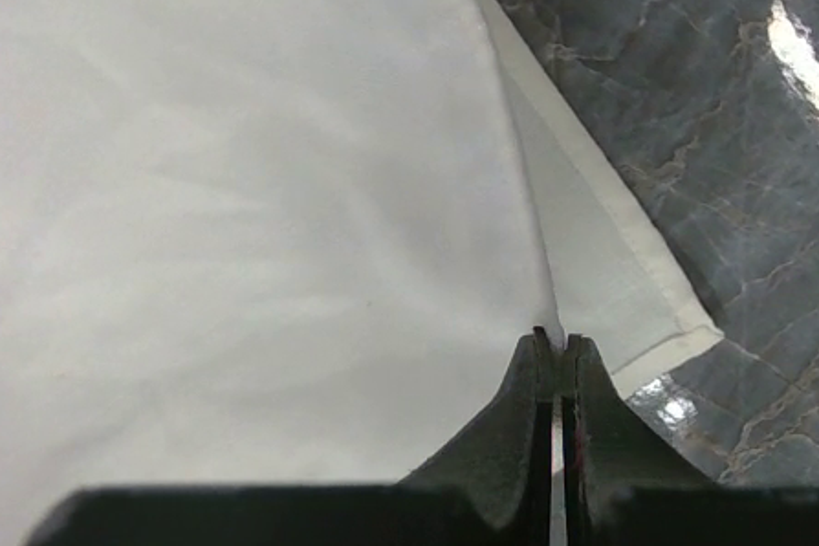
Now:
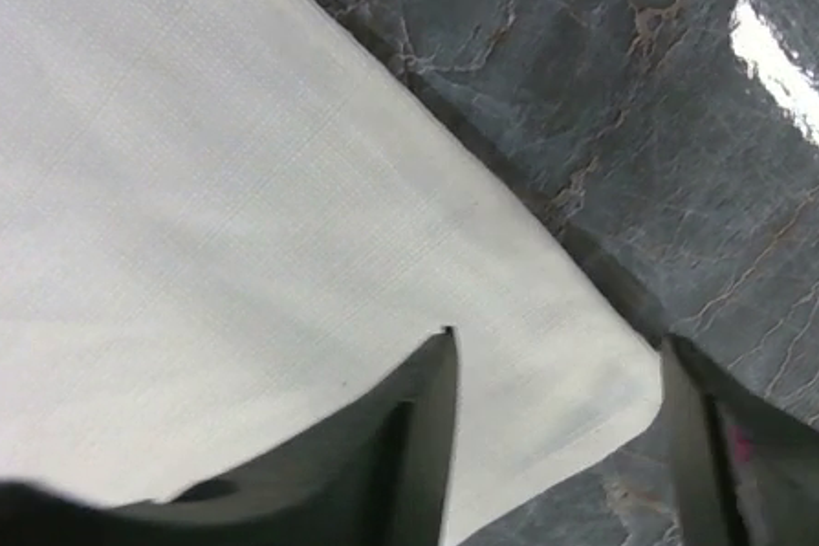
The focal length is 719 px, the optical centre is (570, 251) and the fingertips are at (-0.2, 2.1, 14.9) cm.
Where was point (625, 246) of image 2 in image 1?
[713, 213]
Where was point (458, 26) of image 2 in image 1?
[601, 25]
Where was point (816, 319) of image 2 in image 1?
out of view
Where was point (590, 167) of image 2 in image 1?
[691, 145]
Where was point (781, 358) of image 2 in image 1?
out of view
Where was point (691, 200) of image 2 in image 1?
[771, 178]
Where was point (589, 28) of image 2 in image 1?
[702, 33]
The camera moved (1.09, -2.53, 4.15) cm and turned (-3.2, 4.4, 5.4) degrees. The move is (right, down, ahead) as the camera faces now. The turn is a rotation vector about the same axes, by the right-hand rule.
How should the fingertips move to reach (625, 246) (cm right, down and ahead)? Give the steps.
In image 1: (713, 213)
Lens distortion: small
With the camera's turn undone = (713, 213) rotated by (3.2, -4.4, -5.4) degrees = (651, 163)
Parallax in y = 163 - 246 = -83 px
Pixels from centre = 163 - 251 = -88 px
Depth = (focal length * move down - pixels from centre * move ahead) / parallax = (719 * (-2.53) - (-88) * 4.15) / (-83) = (-1819.07 - (-365.2)) / (-83) = -1453.87 / (-83) = 17.5 cm
Right of the camera = (x - centre x) * depth / focal length = (625 - 570) * 17.5 / 719 = 1.3 cm
Down from the camera = (y - centre y) * depth / focal length = (246 - 251) * 17.5 / 719 = -0.1 cm
From the fingertips = (right, down, depth) - fingertips = (1.3, -0.1, 17.5) - (-0.2, 2.1, 14.9) = (1.5, -2.2, 2.6) cm
Between the fingers? no
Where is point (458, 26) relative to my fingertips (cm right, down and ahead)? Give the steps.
In image 1: (601, 25)
Lens distortion: small
With the camera's turn undone = (601, 25) rotated by (3.2, -4.4, -5.4) degrees = (522, -19)
Parallax in x = 522 - 458 = 64 px
Pixels from centre = 522 - 570 = -48 px
Depth = (focal length * move right - pixels from centre * move ahead) / parallax = (719 * 1.09 - (-48) * 4.15) / 64 = (783.71 - (-199.2)) / 64 = 982.91 / 64 = 15.4 cm
Right of the camera = (x - centre x) * depth / focal length = (458 - 570) * 15.4 / 719 = -2.4 cm
Down from the camera = (y - centre y) * depth / focal length = (26 - 251) * 15.4 / 719 = -4.8 cm
From the fingertips = (right, down, depth) - fingertips = (-2.4, -4.8, 15.4) - (-0.2, 2.1, 14.9) = (-2.2, -6.9, 0.5) cm
Between the fingers? no
